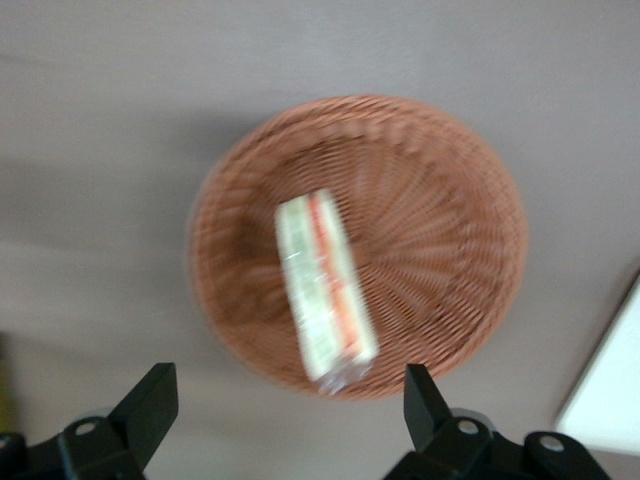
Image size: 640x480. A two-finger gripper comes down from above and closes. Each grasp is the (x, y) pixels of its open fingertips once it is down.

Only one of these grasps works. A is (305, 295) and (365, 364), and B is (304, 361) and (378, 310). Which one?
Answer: B

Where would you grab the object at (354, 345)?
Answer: [[291, 350], [384, 311]]

